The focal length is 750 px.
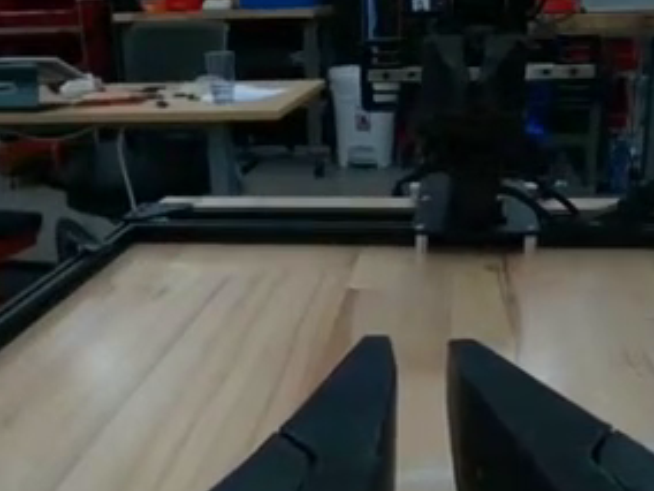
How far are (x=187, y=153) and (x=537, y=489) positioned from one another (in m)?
2.641

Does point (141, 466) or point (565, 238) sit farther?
point (565, 238)

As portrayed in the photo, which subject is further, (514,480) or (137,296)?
(137,296)

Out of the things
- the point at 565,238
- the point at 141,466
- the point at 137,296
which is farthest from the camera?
the point at 565,238

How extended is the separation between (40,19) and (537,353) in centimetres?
441.7

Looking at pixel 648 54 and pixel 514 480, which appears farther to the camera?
pixel 648 54

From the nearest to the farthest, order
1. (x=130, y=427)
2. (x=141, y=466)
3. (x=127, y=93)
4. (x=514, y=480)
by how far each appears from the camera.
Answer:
(x=514, y=480) → (x=141, y=466) → (x=130, y=427) → (x=127, y=93)

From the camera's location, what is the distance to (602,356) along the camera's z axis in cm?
51.9

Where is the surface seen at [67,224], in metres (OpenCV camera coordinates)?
(-0.262, -0.021, 0.766)

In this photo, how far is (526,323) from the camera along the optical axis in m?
0.574

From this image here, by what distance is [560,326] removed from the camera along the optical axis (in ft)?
1.859

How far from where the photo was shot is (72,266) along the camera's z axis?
28.29 inches

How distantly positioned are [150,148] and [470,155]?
6.832ft

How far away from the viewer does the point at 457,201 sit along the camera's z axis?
73.4 cm

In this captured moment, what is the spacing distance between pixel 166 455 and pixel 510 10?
1.321 ft

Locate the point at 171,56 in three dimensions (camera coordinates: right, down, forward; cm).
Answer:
(-60.2, -73.4, 293.0)

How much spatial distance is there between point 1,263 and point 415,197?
2451 millimetres

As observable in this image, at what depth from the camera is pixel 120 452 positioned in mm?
437

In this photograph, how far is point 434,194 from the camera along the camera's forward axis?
2.595 feet

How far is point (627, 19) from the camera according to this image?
7.197 ft

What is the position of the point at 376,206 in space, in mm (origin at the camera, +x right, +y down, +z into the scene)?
(56, -44, 838)

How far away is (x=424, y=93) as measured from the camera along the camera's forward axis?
575 mm

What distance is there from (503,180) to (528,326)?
0.219m
